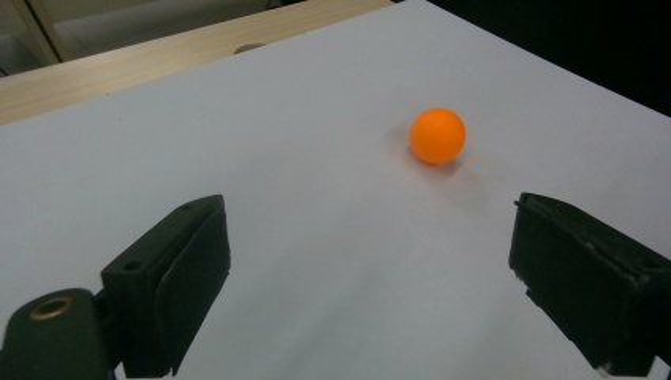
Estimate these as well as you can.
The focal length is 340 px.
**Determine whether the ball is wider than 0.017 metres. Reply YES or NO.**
YES

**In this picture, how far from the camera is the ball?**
0.237 metres

